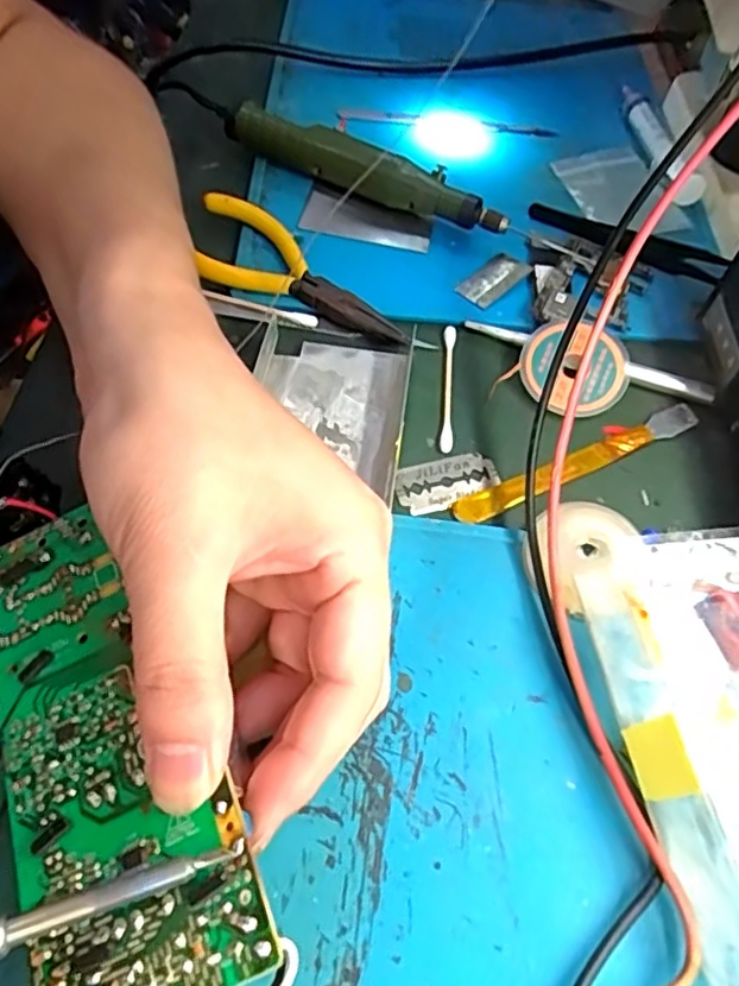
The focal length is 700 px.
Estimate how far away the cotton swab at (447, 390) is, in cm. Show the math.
Endpoints: (450, 325), (445, 454)
True size ~ 5.6 cm
Size in the image = sqrt((450 - 445)**2 + (454 - 325)**2) = 129 px
Depth = focal length * true size / size in the image = 700 * 5.6 / 129 = 30.4 cm
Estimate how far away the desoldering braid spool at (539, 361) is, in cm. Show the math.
Endpoints: (526, 339), (620, 399)
True size ~ 4.9 cm
Size in the image = sqrt((620 - 526)**2 + (399 - 339)**2) = 112 px
Depth = focal length * true size / size in the image = 700 * 4.9 / 112 = 30.6 cm
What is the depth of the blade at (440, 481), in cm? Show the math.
Endpoints: (394, 497), (496, 470)
True size ~ 4.2 cm
Size in the image = sqrt((496 - 394)**2 + (497 - 470)**2) = 106 px
Depth = focal length * true size / size in the image = 700 * 4.2 / 106 = 27.7 cm
